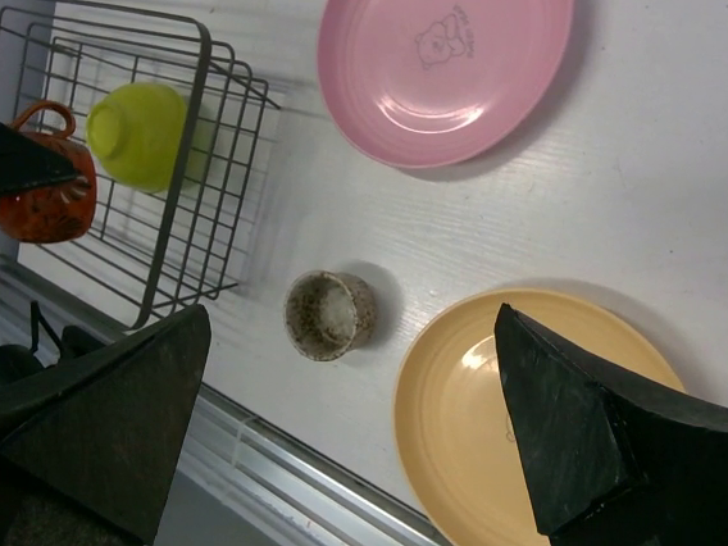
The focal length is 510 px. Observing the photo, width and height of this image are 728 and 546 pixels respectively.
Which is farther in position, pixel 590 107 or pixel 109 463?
pixel 590 107

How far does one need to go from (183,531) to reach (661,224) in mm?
545

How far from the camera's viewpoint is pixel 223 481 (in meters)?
0.517

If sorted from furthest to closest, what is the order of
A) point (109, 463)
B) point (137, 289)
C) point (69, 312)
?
point (69, 312), point (137, 289), point (109, 463)

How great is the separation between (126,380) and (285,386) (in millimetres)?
383

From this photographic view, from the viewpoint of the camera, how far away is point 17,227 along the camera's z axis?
0.348m

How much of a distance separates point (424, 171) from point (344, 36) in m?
0.134

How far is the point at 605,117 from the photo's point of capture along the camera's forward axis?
32.8cm

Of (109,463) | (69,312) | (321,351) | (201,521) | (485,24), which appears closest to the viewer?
(109,463)

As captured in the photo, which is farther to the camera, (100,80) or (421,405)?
(100,80)

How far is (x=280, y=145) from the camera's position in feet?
1.529

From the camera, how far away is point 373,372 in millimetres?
425

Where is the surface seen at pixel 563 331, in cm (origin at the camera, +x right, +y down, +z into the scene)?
(13.5, 3.9, 34.1)

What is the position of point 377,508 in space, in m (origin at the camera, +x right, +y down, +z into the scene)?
(0.011, 0.197, 0.428)

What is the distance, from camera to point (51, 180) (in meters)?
0.339

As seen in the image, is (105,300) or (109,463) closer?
(109,463)

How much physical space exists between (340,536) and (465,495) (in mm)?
135

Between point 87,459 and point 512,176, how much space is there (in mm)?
330

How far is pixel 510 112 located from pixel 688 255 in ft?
0.482

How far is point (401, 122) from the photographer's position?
1.299 ft

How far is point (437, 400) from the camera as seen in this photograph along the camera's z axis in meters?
0.390

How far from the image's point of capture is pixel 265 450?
19.17 inches

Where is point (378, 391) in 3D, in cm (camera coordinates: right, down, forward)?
(1.2, 9.8, 42.3)
